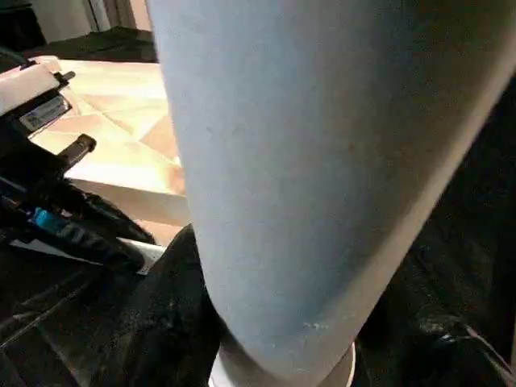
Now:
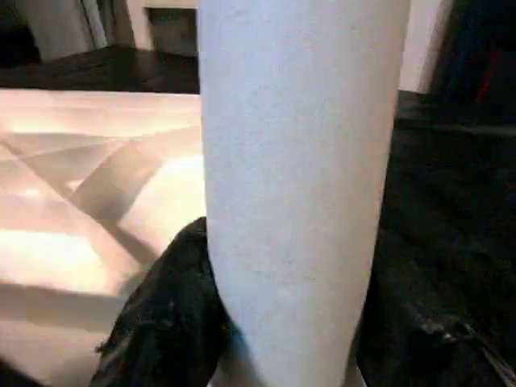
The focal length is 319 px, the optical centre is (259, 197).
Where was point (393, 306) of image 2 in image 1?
on the gripper
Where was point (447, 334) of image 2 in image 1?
on the gripper
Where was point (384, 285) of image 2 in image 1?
on the gripper
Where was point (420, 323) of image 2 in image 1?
on the gripper
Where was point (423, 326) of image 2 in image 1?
on the gripper
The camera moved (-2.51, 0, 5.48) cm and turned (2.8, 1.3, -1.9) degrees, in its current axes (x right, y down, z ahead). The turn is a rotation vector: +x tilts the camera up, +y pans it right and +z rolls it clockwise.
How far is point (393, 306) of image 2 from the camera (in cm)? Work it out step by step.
Match in image 1: it moves with the camera, so can't triangulate
Depth by eye: about 6.9 cm
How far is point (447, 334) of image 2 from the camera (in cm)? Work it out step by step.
Match in image 1: it moves with the camera, so can't triangulate
Depth by eye: about 5.9 cm
